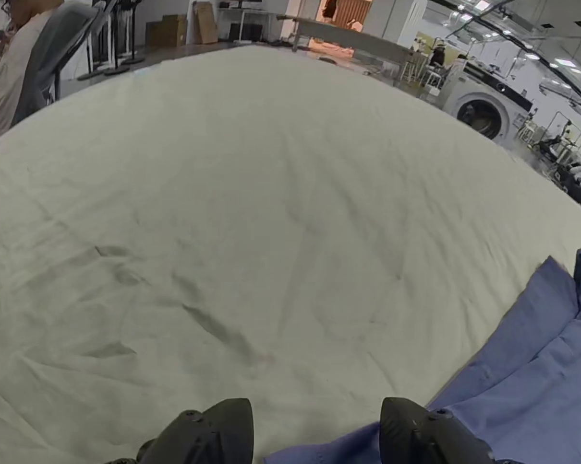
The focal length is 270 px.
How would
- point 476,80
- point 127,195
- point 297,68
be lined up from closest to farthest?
point 127,195 → point 297,68 → point 476,80

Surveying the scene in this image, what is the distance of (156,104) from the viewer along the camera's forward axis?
36.3 centimetres

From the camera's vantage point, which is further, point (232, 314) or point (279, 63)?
point (279, 63)

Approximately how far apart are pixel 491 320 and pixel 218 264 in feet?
0.792

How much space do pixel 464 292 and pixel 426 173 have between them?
209mm

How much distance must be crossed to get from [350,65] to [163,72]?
522.7cm

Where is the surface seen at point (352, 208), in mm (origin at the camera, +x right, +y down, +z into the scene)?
(58, -23, 256)

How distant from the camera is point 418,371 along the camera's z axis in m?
0.154

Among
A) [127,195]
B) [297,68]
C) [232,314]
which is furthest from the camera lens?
[297,68]

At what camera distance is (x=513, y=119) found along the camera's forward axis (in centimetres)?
143.9

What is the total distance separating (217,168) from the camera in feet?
0.856

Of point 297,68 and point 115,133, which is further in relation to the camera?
point 297,68

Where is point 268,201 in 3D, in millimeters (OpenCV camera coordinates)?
(-19, -27, 238)

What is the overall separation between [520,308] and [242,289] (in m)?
0.276

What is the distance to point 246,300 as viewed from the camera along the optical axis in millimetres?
169

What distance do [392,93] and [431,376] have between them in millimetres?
806

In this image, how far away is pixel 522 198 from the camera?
43.3 cm

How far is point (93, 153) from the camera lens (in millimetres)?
254

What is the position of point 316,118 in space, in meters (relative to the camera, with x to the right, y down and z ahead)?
(0.037, -0.179, 0.406)

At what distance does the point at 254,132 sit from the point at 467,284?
11.63 inches

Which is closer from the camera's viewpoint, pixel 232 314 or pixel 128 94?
pixel 232 314

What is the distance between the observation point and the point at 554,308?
0.212 metres

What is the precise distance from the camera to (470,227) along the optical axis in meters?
0.289
